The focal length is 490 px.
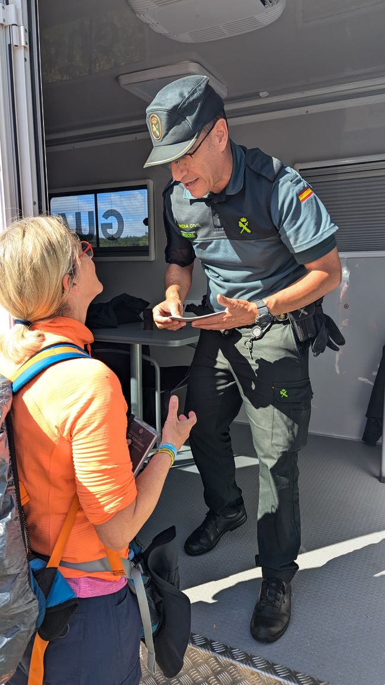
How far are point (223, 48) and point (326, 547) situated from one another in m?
2.85

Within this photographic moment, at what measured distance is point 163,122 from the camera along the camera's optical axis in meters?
1.71

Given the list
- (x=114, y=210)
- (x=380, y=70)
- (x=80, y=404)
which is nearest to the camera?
(x=80, y=404)

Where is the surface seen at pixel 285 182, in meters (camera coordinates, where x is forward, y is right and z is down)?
(1.78, 0.34, -0.58)

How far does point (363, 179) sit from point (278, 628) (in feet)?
10.3

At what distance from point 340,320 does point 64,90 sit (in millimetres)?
2734

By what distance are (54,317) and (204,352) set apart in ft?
3.81

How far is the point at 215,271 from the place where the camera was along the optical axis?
6.84ft

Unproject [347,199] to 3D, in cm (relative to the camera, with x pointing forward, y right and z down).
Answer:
(382, 121, -111)

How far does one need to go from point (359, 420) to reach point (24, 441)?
349 cm

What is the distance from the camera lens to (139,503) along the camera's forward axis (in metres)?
1.04

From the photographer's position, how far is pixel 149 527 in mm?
2703

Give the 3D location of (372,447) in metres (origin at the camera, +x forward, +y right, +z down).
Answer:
(3.87, 1.42, 0.83)

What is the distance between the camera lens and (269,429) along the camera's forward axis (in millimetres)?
1939

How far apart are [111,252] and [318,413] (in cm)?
257

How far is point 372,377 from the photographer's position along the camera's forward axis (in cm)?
394

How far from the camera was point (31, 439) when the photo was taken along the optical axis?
3.23 ft

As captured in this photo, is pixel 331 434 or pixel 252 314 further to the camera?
pixel 331 434

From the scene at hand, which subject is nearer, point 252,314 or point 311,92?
point 252,314

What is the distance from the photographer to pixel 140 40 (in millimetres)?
2797

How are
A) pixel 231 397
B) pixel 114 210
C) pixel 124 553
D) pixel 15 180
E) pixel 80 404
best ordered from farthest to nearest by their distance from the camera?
pixel 114 210, pixel 231 397, pixel 15 180, pixel 124 553, pixel 80 404

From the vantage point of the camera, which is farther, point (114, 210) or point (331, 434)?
point (114, 210)

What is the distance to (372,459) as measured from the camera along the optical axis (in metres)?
3.64
